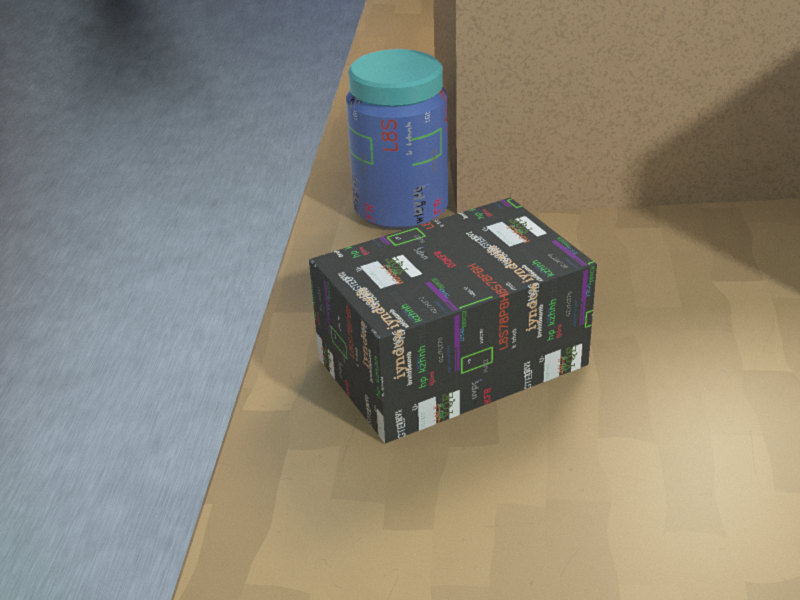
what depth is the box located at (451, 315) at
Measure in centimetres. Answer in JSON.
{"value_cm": 50.0}
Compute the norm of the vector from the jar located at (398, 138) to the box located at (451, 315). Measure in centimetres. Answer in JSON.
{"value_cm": 18.2}
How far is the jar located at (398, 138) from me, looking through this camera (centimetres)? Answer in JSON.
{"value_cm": 64.7}
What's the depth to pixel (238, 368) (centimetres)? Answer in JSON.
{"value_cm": 166.1}
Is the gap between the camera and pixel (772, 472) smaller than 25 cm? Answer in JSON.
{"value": false}
